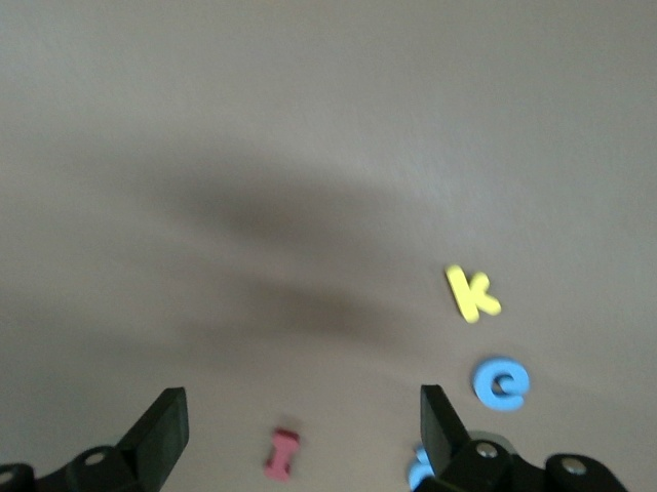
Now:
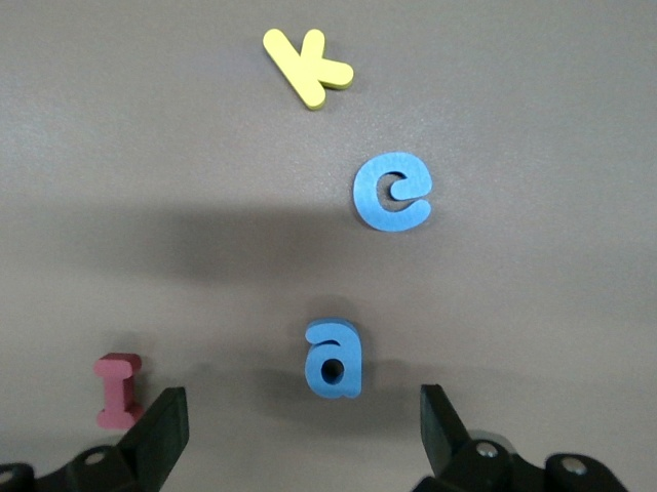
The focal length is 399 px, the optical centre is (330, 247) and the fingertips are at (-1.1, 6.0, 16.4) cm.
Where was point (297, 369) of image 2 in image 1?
[400, 468]
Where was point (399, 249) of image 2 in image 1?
[493, 418]
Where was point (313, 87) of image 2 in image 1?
[471, 308]
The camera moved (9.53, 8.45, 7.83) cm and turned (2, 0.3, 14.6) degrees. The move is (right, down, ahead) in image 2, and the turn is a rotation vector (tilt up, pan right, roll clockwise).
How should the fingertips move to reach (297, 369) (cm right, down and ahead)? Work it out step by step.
Same point in image 1: (400, 468)
Lens distortion: small
Corrected for the turn = (400, 468) rotated by (-2, -0.3, -14.6) degrees = (455, 461)
Shift in x = 455 - 297 = 158 px
Pixels from centre = 455 - 330 = 125 px
Depth = (focal length * move right - pixels from centre * move ahead) / shift = (399 * 9.53 - 125 * 7.83) / 158 = (3802.47 - 978.75) / 158 = 2823.72 / 158 = 17.9 cm
Right of the camera = (x - centre x) * depth / focal length = (297 - 330) * 17.9 / 399 = -1.5 cm
Down from the camera = (y - centre y) * depth / focal length = (369 - 247) * 17.9 / 399 = 5.5 cm
Offset = (right, down, depth) - fingertips = (-1.5, 5.5, 17.9) - (-1.1, 6.0, 16.4) = (-0.4, -0.5, 1.5) cm
If I closed now, would that point be between the fingertips? maybe
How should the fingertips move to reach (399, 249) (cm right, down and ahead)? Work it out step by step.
Same point in image 1: (493, 418)
Lens distortion: small
Corrected for the turn = (493, 418) rotated by (-2, -0.3, -14.6) degrees = (533, 387)
Shift in y = 387 - 249 = 138 px
Pixels from centre = 387 - 247 = 140 px
Depth = (focal length * move down - pixels from centre * move ahead) / shift = (399 * 8.45 - 140 * 7.83) / 138 = (3371.55 - 1096.2) / 138 = 2275.35 / 138 = 16.5 cm
Right of the camera = (x - centre x) * depth / focal length = (399 - 330) * 16.5 / 399 = 2.9 cm
Down from the camera = (y - centre y) * depth / focal length = (249 - 247) * 16.5 / 399 = 0.1 cm
Offset = (right, down, depth) - fingertips = (2.9, 0.1, 16.5) - (-1.1, 6.0, 16.4) = (4.0, -5.9, 0.1) cm
If I closed now, would that point be between the fingertips? no
